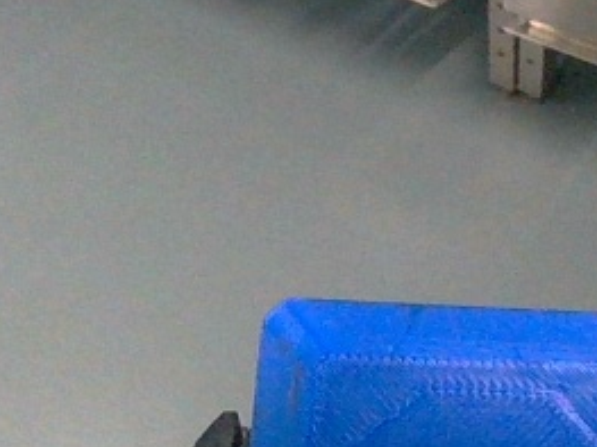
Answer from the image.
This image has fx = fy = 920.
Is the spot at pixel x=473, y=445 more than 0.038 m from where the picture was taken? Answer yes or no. yes
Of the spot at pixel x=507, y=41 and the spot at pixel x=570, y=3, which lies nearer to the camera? spot at pixel x=570, y=3
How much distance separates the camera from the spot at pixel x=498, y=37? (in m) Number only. 1.58
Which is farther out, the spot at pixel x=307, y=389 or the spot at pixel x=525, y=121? spot at pixel x=525, y=121
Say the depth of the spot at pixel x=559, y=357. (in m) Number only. 0.08
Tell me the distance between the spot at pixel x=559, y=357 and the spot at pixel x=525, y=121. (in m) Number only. 1.60
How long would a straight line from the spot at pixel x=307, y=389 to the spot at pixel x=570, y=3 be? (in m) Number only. 1.26
